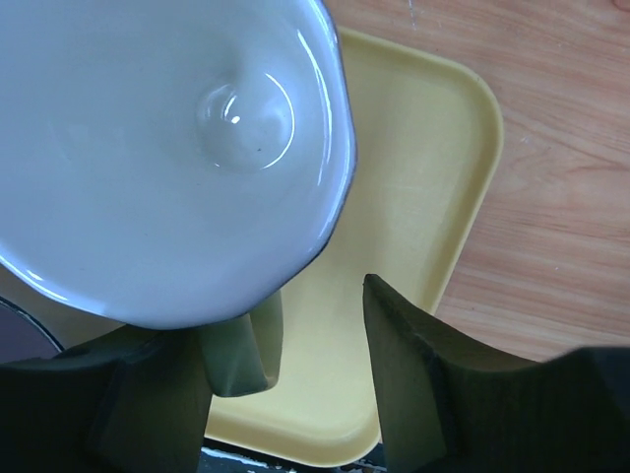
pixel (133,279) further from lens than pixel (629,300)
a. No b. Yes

a

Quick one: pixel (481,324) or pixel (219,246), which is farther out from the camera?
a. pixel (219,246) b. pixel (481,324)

b

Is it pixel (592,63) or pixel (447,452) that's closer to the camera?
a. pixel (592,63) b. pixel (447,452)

b

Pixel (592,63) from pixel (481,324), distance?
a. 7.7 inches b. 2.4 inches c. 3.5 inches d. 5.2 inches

d

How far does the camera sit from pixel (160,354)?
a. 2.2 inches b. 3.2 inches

b

